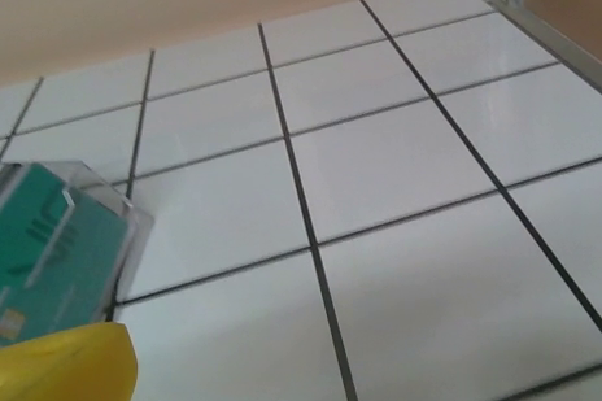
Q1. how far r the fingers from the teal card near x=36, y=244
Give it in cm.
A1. About 19.4 centimetres.

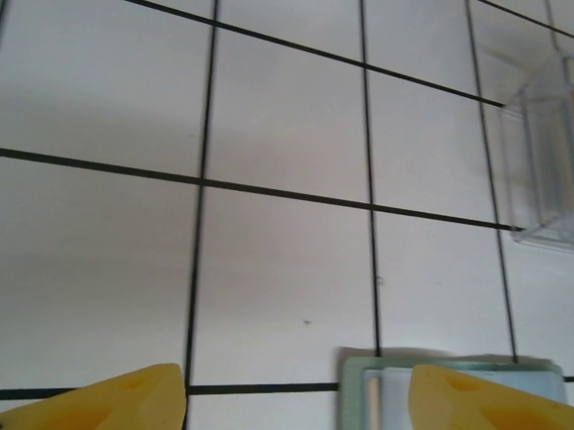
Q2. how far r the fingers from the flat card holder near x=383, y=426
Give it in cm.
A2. About 12.9 centimetres.

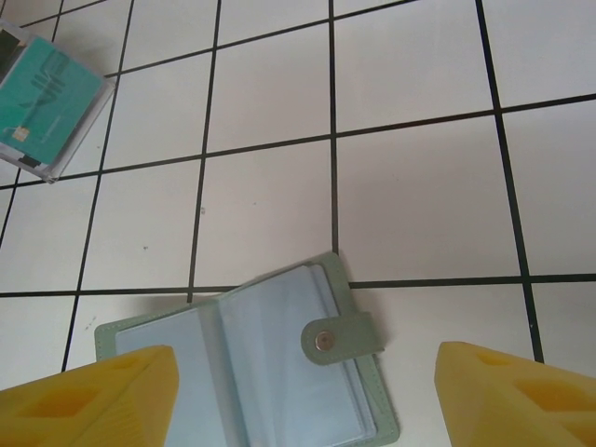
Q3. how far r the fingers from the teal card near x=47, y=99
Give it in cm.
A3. About 32.8 centimetres.

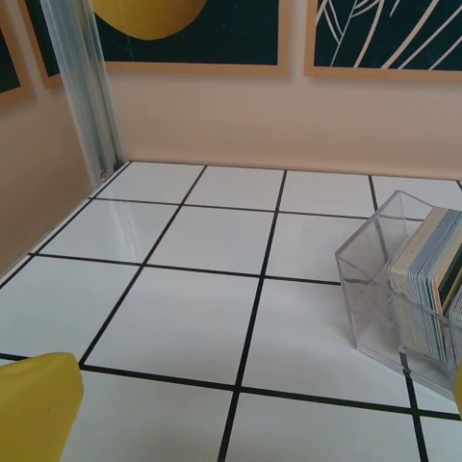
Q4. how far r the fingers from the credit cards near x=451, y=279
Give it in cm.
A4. About 15.2 centimetres.

